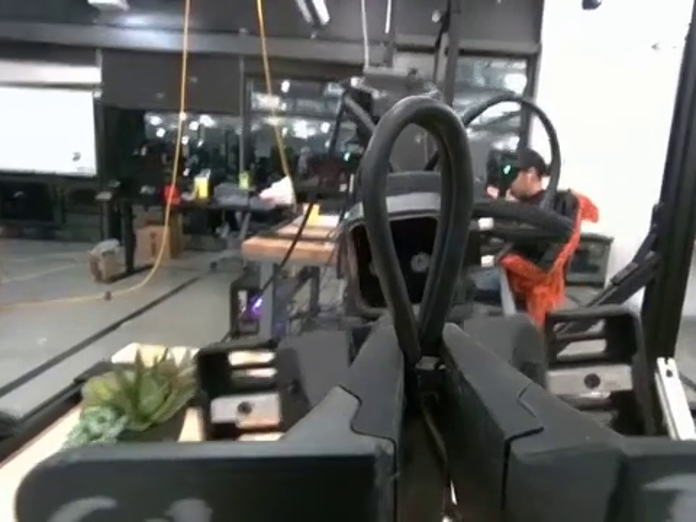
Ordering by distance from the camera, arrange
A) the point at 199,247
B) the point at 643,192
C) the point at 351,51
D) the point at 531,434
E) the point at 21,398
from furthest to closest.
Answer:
1. the point at 199,247
2. the point at 351,51
3. the point at 643,192
4. the point at 21,398
5. the point at 531,434

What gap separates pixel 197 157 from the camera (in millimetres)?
4057

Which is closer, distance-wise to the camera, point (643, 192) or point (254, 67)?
point (643, 192)

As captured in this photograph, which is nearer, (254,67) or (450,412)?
(450,412)

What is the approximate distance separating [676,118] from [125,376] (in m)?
0.664

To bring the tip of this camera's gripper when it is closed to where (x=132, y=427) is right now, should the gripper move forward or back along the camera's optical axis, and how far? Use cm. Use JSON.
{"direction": "forward", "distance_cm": 34.5}

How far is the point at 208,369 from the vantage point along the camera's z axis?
0.645 feet

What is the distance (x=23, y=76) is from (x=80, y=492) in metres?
5.250

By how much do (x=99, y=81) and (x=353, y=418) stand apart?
4.847m

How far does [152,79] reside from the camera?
4041 millimetres

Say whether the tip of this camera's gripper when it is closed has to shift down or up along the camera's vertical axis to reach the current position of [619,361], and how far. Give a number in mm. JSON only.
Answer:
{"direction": "down", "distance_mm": 19}

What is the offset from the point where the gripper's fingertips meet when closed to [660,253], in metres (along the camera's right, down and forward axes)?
(0.358, -0.030, 0.429)

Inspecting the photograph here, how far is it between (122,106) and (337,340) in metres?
4.547

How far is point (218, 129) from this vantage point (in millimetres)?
4068

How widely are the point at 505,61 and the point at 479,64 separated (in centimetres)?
22.3

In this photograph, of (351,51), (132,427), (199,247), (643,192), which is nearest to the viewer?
(132,427)

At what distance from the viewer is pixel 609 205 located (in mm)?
3682

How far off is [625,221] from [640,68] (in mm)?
1187

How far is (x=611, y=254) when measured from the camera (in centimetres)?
374.0

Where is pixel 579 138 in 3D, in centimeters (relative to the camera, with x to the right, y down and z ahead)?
(190.1, -100.7, 374.6)

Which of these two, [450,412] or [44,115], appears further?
[44,115]

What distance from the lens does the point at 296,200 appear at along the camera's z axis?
367.9 cm

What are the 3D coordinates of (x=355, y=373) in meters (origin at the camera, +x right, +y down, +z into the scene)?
(0.001, 0.019, 0.079)

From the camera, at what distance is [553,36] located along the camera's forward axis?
3.750 metres

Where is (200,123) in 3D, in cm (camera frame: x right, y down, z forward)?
(-123.7, -115.7, 405.1)

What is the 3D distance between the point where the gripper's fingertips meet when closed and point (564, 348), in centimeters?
10.1

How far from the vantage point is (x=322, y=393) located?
0.166 metres
